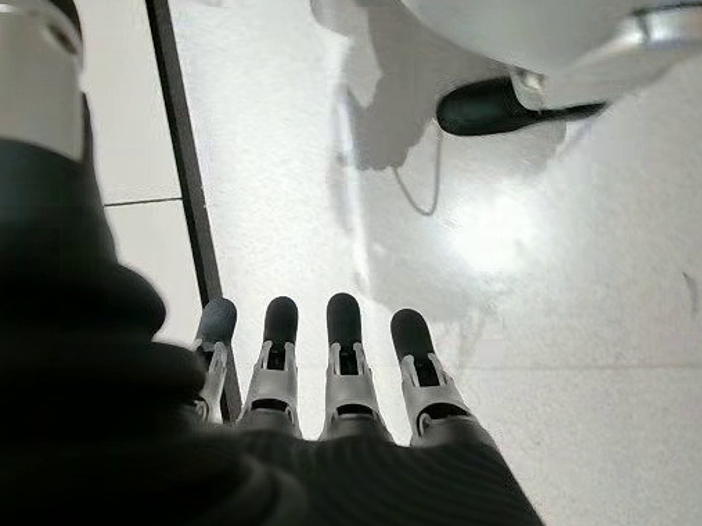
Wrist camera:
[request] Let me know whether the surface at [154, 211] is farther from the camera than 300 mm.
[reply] yep
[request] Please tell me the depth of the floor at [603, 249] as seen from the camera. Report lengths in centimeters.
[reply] Estimated at 59.4 cm.
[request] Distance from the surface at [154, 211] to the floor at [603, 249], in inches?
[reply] Approximately 22.2 in.
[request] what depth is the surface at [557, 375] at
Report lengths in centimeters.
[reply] It's about 63.1 cm away.
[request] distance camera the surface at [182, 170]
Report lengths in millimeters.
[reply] It's 609 mm away.
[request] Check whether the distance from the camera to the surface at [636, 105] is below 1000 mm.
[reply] yep
